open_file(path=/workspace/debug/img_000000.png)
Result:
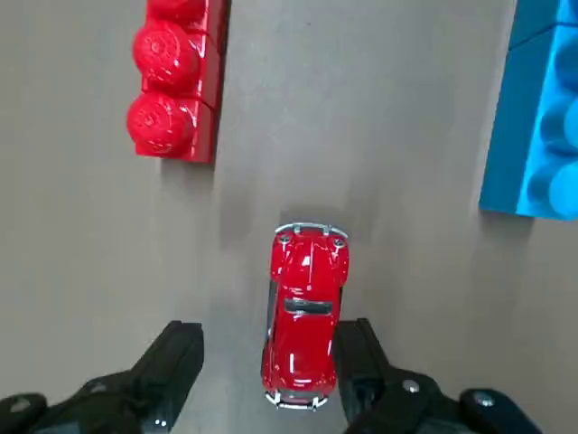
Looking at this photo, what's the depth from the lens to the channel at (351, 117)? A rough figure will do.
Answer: 209 millimetres.
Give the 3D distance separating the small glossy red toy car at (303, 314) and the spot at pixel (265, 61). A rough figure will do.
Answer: 146 millimetres.
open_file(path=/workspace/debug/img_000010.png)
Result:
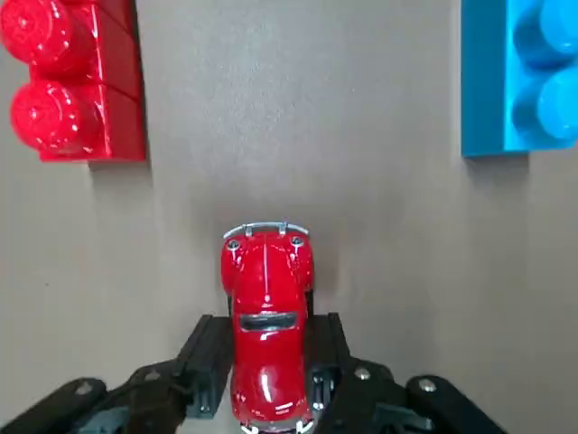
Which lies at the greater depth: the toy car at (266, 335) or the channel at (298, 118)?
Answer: The channel.
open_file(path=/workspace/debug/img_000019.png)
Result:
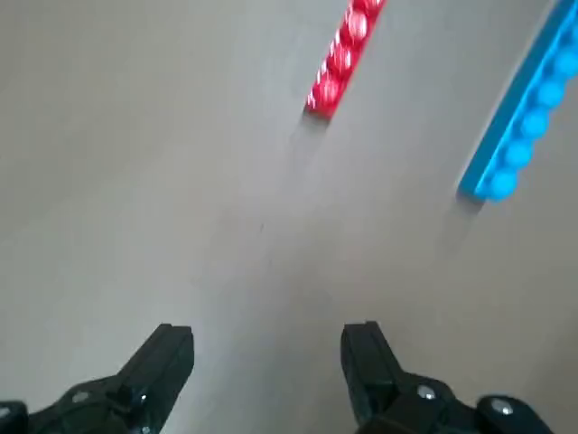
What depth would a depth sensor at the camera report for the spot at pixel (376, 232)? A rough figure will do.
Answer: 394 millimetres.
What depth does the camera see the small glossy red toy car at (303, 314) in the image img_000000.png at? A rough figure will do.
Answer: 187 millimetres.
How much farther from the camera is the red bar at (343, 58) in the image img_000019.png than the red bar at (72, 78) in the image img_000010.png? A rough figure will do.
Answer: 187 millimetres.
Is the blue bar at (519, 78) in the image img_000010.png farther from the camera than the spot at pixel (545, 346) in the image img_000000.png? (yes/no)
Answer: No.
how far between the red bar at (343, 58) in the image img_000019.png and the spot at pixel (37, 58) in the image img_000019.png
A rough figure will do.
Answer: 315 millimetres.
